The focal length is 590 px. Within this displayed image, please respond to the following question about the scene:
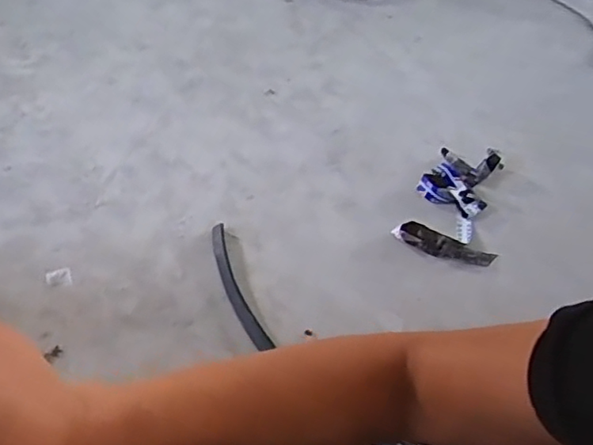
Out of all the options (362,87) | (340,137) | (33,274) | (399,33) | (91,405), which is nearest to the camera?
(91,405)

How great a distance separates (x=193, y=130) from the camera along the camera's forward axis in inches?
58.93

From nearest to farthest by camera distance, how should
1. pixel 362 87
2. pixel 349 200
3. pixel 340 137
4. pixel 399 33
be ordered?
pixel 349 200 → pixel 340 137 → pixel 362 87 → pixel 399 33

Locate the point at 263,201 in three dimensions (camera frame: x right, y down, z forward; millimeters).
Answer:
(-75, -47, 1315)

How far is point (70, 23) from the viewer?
1906 mm

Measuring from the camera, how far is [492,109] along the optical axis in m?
1.525

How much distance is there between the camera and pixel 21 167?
1.374 meters

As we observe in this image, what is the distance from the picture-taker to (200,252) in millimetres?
1186

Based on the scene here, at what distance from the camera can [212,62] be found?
67.29 inches

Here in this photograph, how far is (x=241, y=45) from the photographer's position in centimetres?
180.9

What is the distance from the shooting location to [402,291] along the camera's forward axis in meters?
1.125

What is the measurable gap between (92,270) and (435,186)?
752 millimetres

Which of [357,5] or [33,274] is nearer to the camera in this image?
[33,274]

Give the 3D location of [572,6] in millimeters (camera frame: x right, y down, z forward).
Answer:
(898, -701, 1902)

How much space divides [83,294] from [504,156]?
38.64 inches

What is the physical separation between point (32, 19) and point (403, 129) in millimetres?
1333

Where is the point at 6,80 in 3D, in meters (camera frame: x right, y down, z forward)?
(-0.813, -0.399, 1.643)

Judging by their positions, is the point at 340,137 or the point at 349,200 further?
the point at 340,137

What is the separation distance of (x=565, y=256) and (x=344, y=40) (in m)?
1.025

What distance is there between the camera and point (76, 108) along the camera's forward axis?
4.992 feet

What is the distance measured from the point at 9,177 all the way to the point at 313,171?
0.699m

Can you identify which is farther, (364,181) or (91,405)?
(364,181)

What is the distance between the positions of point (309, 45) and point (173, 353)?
1.201 m
